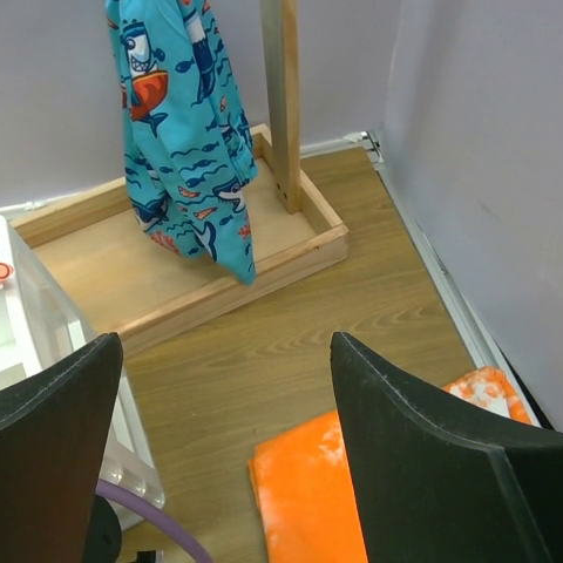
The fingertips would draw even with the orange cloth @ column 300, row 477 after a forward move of 5.2 cm.
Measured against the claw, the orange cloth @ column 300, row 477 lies right.
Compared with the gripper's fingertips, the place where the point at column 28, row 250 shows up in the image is higher.
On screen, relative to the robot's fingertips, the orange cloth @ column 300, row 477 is lower.
